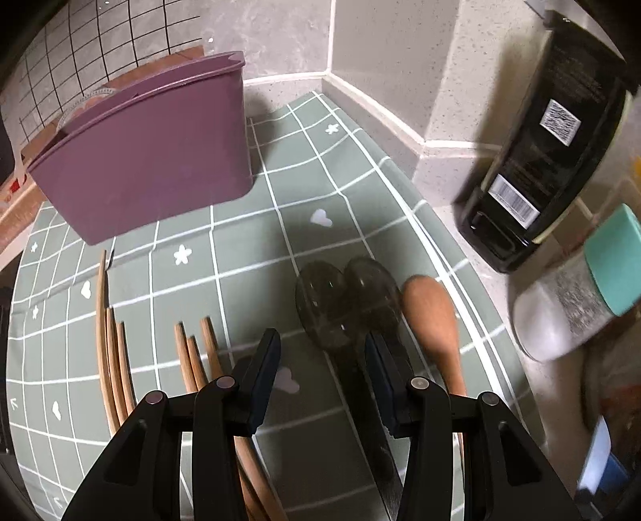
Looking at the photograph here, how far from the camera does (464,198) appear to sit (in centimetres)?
18.7

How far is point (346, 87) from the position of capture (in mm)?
207

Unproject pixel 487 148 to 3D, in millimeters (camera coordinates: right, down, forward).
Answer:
(140, -103, 154)

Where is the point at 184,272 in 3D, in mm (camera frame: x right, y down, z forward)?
(-91, 1, 145)

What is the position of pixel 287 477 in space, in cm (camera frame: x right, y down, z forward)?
(-1.7, 10.2, 9.0)

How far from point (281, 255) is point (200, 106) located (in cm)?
10.9

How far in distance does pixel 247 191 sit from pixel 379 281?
12.3 centimetres

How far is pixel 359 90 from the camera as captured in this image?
198 mm

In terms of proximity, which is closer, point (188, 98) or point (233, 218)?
point (188, 98)

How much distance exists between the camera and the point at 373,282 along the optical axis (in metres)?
0.148

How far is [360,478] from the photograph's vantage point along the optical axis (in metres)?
0.090

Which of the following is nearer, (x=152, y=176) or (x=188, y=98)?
(x=188, y=98)

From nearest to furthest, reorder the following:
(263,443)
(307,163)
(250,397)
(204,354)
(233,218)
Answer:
(250,397) < (263,443) < (204,354) < (233,218) < (307,163)

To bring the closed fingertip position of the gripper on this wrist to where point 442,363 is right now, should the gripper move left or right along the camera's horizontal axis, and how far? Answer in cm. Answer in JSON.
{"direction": "right", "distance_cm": 6.7}

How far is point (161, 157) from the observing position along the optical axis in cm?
12.6

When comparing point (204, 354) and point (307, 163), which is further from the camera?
point (307, 163)

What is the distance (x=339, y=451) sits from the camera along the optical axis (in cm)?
9.9

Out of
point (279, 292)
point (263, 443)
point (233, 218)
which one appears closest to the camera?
point (263, 443)

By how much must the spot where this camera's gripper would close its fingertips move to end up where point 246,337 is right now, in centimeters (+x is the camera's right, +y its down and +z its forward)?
(-4.1, 0.2, -0.2)

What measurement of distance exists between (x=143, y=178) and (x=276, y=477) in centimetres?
20.2

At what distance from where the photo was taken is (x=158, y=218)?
16.6 centimetres

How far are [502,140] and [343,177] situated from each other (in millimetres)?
149

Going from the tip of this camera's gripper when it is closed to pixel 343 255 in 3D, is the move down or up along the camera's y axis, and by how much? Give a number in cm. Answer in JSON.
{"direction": "up", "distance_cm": 4.5}

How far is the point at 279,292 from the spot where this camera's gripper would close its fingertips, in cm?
3.5

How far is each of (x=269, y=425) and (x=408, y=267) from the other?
122 mm

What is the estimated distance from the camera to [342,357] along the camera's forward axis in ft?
0.411

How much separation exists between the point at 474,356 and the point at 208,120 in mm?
214
